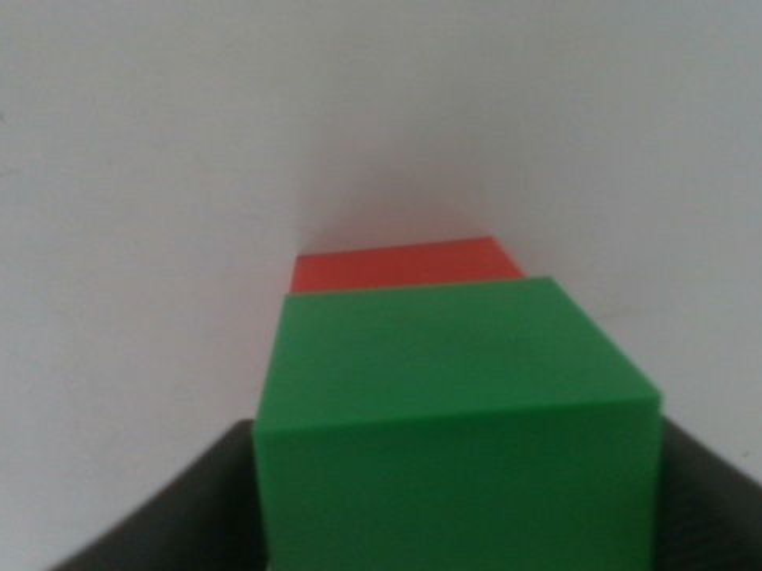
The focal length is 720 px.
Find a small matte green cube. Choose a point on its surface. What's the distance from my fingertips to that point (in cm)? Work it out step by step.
Where the fingertips would meet: pixel (459, 461), depth ≈ 11.9 cm
Small matte green cube: pixel (457, 429), depth ≈ 9.8 cm
Forward = object depth - fingertip depth = 9.8 - 11.9 = -2.1 cm
Right of the fingertips ≈ -0.1 cm
Down from the fingertips ≈ -1.0 cm
Total distance = √(forward² + right² + down²) = √((-2.1)² + (-0.1)² + (-1.0)²) = 2.3 cm
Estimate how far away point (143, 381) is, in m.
0.182
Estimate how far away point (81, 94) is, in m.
0.162
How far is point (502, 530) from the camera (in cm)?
10.0
